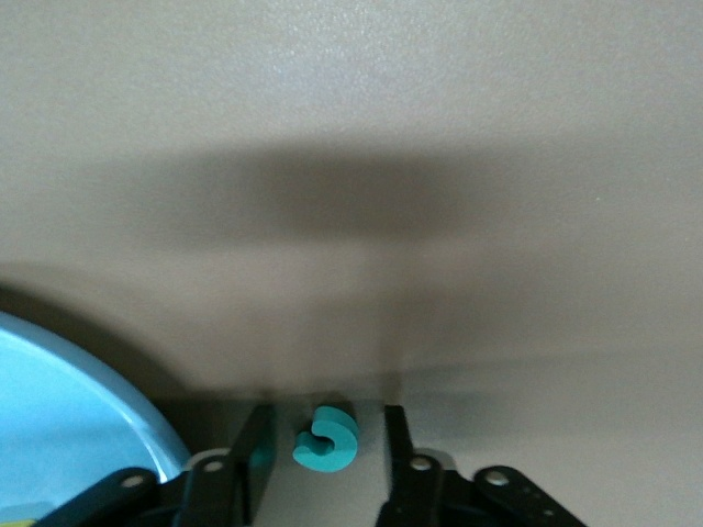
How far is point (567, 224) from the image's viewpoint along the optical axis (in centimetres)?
13.4

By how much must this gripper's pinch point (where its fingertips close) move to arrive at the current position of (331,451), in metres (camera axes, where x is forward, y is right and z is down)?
(-0.007, 0.002, 0.006)

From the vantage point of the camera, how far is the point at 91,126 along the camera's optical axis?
4.92 inches

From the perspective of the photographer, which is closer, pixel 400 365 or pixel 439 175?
pixel 439 175

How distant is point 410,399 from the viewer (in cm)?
15.7

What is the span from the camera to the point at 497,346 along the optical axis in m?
0.149

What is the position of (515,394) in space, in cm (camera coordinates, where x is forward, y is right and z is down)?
(15.6, 5.9, 4.7)

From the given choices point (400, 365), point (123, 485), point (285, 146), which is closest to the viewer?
point (123, 485)

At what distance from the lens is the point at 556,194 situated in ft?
0.430

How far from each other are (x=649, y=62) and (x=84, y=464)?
0.234 meters

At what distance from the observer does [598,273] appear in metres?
0.140

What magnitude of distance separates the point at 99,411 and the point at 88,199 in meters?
0.077

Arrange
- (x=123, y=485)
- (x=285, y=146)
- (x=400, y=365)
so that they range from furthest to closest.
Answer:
(x=400, y=365) > (x=285, y=146) > (x=123, y=485)

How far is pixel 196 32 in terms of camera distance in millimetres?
116

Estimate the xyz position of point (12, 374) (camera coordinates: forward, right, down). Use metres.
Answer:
(0.149, -0.121, 0.038)

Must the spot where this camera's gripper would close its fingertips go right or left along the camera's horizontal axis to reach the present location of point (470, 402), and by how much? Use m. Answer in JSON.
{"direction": "right", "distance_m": 0.053}

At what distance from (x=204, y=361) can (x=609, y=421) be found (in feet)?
0.499

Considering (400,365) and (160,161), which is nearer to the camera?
(160,161)

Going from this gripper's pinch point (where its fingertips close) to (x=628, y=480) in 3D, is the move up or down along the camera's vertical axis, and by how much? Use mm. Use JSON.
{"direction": "down", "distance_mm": 23}

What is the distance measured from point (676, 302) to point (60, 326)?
21.2 cm

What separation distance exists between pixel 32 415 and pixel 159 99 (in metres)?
0.125

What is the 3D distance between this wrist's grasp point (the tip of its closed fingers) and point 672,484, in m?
0.141

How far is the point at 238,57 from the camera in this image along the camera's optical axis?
0.388 feet

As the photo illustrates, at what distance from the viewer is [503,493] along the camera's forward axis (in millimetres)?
102

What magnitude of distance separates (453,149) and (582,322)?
0.075m

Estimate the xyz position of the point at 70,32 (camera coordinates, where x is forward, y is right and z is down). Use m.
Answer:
(0.117, -0.078, -0.065)
